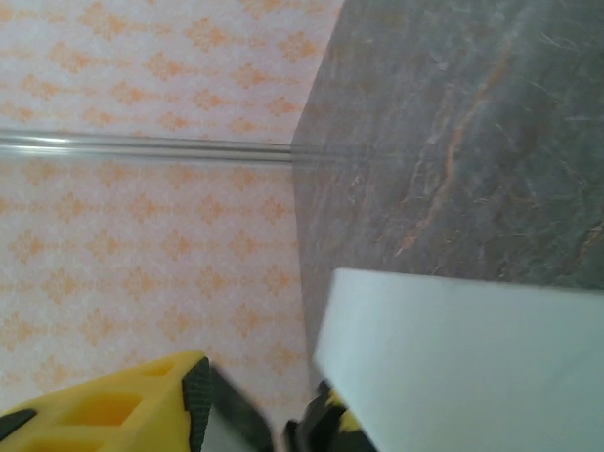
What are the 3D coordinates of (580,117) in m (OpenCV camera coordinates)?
(0.118, -0.046, 0.159)

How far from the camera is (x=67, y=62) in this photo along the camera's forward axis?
20.99 inches

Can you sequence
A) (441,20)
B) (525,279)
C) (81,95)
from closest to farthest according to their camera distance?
1. (525,279)
2. (441,20)
3. (81,95)

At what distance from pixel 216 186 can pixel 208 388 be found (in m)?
0.688

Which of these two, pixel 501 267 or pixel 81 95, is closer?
pixel 501 267

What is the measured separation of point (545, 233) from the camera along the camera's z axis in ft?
0.575

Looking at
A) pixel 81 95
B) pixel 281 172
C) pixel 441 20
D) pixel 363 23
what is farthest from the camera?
pixel 281 172

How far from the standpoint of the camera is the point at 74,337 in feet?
2.056

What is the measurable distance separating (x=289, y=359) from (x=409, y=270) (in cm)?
44.7

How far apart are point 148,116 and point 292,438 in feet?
2.043

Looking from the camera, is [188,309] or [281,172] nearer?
[188,309]

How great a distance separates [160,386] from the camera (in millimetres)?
72

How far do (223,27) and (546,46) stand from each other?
420 millimetres

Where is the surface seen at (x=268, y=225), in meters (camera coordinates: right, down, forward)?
(-0.066, -0.002, 0.755)

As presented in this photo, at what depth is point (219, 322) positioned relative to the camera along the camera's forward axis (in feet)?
2.235

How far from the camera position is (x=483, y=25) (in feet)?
0.706

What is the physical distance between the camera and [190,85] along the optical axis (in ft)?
1.953

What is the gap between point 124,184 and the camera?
0.720 meters

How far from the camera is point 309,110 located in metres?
0.606

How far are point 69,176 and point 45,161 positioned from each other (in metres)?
0.052

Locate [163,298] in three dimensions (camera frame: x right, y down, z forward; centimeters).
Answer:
(-24.3, 12.7, 67.4)

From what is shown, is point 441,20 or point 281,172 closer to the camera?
point 441,20

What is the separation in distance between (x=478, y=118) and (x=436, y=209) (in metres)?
0.068
